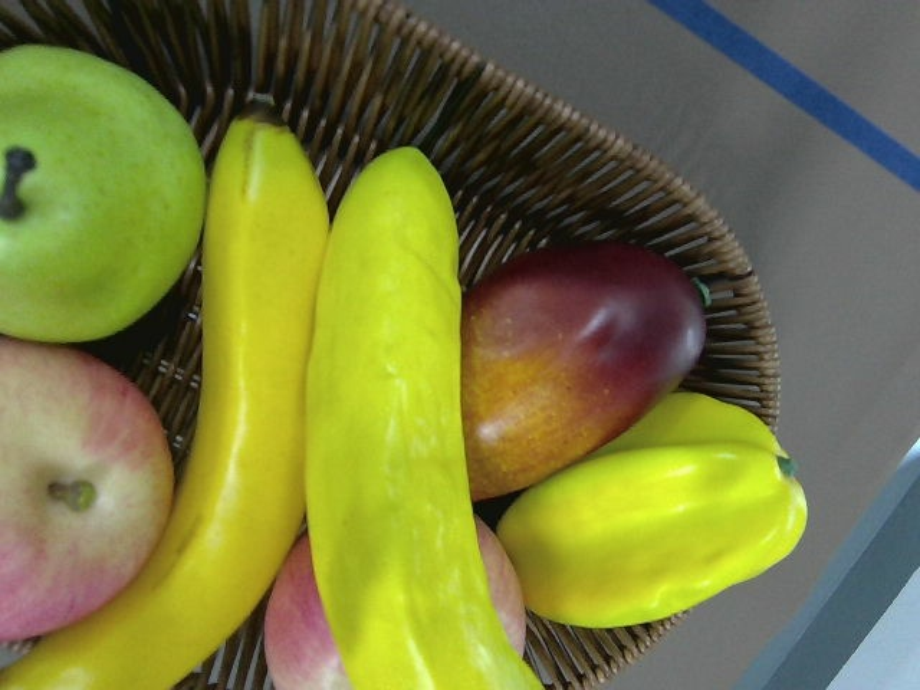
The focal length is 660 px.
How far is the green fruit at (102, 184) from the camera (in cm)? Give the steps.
Actual size ≈ 6.8 cm
Edge pixels: (102, 59), (102, 337)
Size in the image = 337 − 59 = 278 px
Depth = focal length × actual size / size in the image = 660 × 6.8 / 278 = 16.1 cm
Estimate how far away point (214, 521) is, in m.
0.177
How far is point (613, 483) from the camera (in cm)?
19.1
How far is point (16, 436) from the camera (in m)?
0.157
